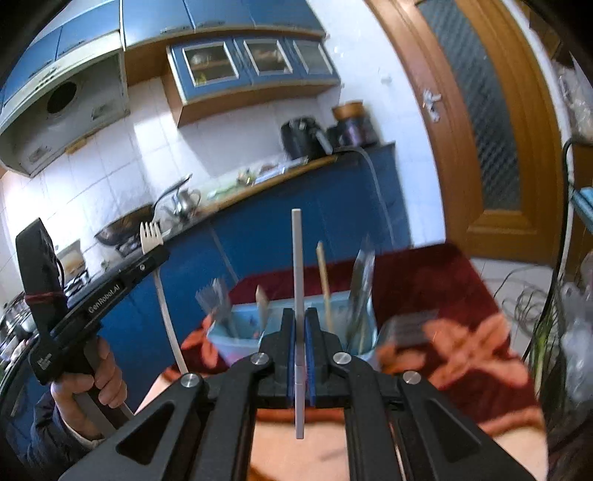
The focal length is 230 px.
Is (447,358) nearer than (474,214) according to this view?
Yes

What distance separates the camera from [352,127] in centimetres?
120.6

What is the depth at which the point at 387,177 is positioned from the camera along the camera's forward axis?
1.302m

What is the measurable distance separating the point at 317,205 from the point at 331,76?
1.027 m

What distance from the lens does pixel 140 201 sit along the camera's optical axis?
0.980m

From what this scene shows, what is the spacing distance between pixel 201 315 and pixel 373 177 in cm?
112.9

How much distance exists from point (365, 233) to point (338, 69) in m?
1.216

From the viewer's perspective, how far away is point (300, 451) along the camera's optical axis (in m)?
0.176

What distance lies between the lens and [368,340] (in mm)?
217

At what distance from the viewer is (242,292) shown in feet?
1.821

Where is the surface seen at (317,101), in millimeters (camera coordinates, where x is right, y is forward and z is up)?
(161, 1508, 1245)

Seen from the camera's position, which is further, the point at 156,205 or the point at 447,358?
the point at 156,205

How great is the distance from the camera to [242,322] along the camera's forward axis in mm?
297

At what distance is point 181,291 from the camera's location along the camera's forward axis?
726mm

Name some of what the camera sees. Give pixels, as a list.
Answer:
- light blue utensil box (241, 335)
- wooden chopstick (323, 281)
- pale straight chopstick (297, 259)

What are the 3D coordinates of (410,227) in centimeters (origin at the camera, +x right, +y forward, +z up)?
(84.5, 153.6, 21.9)

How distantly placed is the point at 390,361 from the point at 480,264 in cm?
130.0

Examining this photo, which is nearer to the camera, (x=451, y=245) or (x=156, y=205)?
(x=451, y=245)
